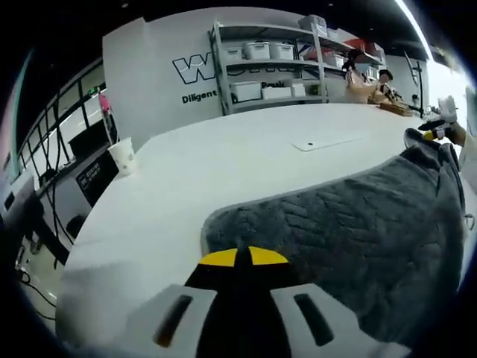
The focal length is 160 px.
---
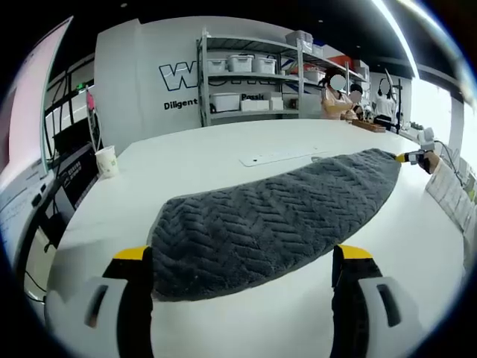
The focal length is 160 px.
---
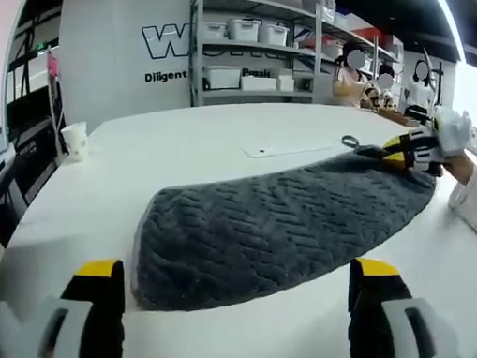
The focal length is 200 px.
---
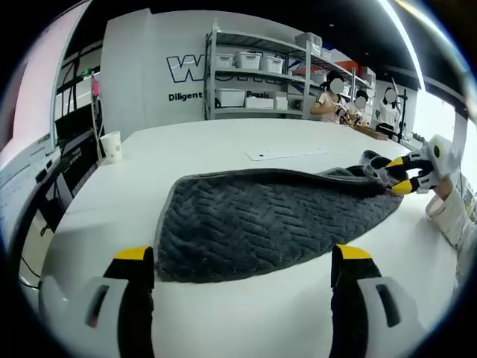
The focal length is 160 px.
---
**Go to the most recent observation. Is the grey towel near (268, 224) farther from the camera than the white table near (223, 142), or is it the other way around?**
The white table.

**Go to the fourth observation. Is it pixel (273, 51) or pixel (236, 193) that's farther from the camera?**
Pixel (273, 51).

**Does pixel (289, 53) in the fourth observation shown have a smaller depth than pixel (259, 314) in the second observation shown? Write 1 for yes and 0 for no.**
0

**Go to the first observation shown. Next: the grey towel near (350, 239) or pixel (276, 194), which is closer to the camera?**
The grey towel near (350, 239).

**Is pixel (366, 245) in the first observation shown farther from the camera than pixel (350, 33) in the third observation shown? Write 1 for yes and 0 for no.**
0

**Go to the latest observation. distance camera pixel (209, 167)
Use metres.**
0.335 m.

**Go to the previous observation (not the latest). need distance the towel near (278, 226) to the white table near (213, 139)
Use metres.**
0.324 m.

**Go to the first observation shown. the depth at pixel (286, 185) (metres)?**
0.194 m.

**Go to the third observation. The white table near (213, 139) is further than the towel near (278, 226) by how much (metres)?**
0.270 m.

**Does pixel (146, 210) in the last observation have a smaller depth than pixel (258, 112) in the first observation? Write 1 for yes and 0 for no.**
1

